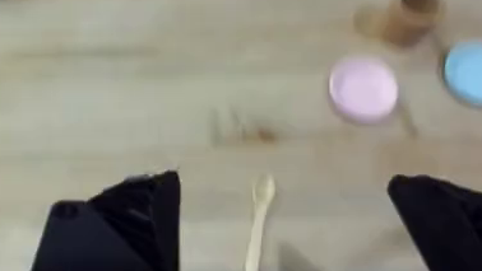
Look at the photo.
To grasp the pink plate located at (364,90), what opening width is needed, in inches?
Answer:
Around 3.2 in.
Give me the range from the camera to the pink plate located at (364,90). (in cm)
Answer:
Around 54.6 cm.
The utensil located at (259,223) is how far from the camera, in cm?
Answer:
Around 49.6 cm.
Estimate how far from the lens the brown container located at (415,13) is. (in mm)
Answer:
Around 561 mm.
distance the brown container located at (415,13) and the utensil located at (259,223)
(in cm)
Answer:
Around 32.2 cm.
